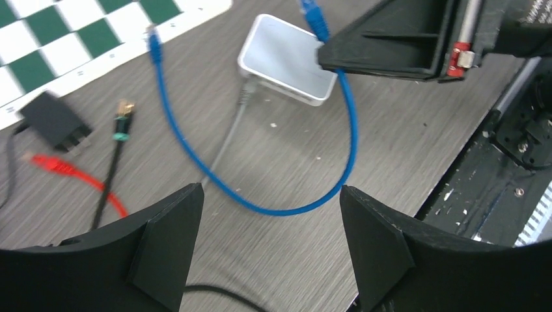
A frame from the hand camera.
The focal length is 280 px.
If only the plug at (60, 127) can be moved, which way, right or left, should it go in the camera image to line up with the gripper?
Right
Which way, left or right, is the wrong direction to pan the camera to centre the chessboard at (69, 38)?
Right
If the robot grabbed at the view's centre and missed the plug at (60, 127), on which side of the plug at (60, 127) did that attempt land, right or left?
Right
